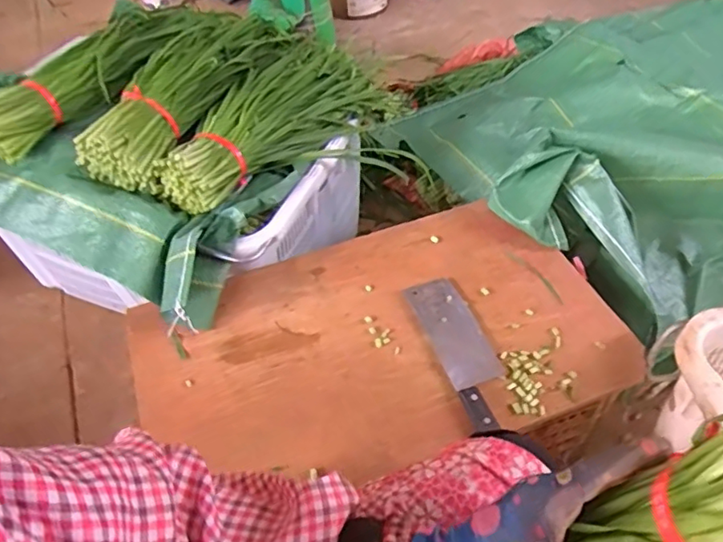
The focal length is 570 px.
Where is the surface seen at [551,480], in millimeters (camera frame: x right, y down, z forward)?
(111, 122, 332)

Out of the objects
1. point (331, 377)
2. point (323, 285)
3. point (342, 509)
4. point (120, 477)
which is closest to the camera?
point (120, 477)

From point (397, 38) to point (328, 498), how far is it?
1.670 metres

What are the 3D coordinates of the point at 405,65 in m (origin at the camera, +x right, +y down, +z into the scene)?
(0.126, -0.579, 1.622)

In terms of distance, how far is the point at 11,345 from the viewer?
1134 millimetres

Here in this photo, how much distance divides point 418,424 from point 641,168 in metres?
0.535

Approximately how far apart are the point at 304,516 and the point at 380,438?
320 millimetres

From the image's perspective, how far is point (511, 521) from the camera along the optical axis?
0.325m

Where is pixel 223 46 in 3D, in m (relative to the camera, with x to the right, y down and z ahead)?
(-0.213, -0.346, 0.893)

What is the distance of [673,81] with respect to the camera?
4.060 feet

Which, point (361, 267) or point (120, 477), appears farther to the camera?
point (361, 267)

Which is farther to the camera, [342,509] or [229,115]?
[229,115]

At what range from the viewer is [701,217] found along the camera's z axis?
933mm

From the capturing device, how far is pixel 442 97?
141.6cm

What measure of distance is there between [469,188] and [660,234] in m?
0.343

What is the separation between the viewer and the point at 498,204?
83.7cm

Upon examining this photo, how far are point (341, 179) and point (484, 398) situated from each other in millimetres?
489

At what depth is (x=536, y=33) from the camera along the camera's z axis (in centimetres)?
152.8

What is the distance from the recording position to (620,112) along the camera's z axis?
1.215 metres

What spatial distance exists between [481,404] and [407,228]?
1.016 ft

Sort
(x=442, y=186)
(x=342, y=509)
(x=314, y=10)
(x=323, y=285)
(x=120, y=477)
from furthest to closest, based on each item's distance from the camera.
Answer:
(x=314, y=10)
(x=442, y=186)
(x=323, y=285)
(x=342, y=509)
(x=120, y=477)

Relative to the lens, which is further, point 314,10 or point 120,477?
point 314,10

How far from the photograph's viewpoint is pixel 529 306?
76.9 cm
